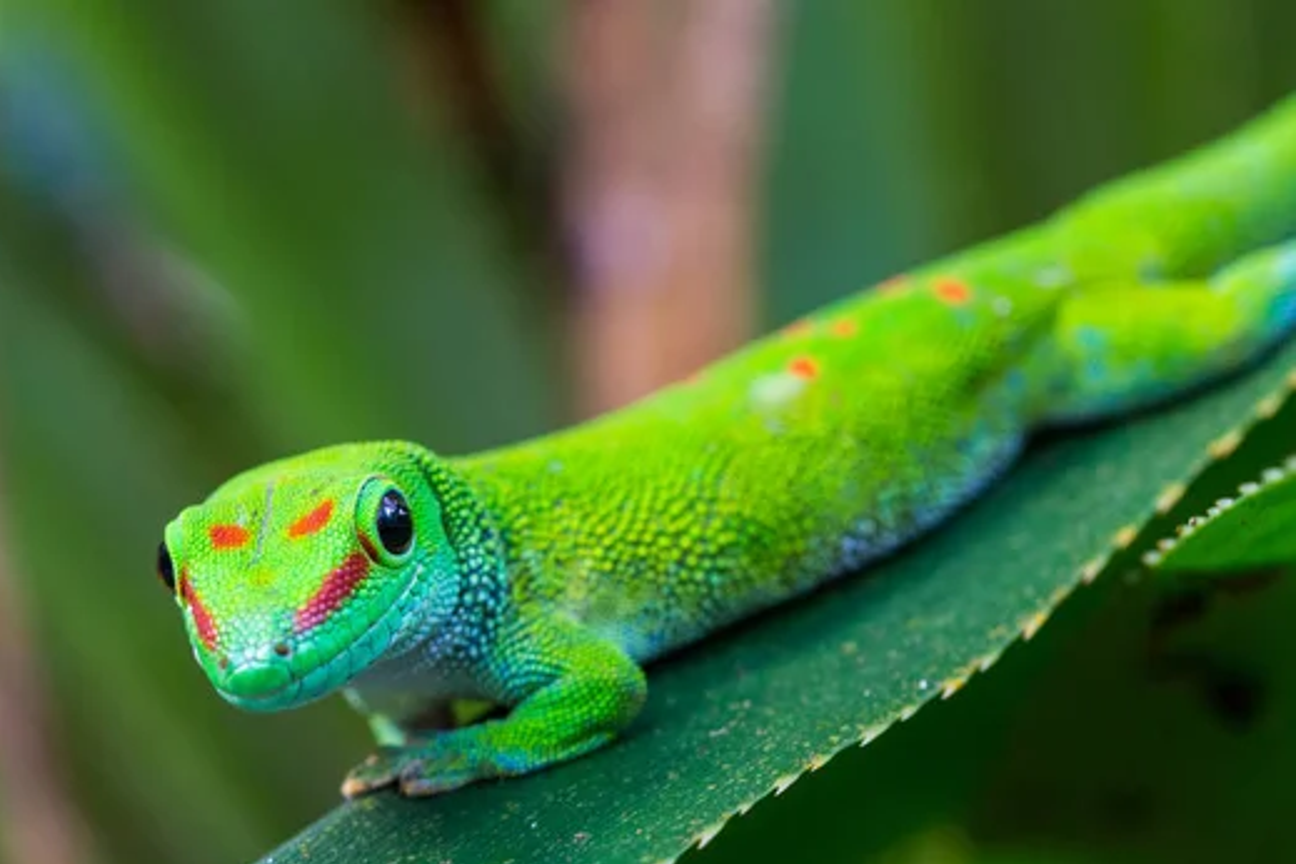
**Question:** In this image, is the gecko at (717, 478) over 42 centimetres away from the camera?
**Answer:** no

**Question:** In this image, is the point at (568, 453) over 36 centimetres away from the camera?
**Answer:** no

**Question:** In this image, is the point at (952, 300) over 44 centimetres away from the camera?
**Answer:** no

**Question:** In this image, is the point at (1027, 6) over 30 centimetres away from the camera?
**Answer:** no

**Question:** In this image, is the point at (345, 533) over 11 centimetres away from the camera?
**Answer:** yes

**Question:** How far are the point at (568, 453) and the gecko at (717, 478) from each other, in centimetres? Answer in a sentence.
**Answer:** The distance from the point at (568, 453) to the gecko at (717, 478) is 1.3 centimetres.

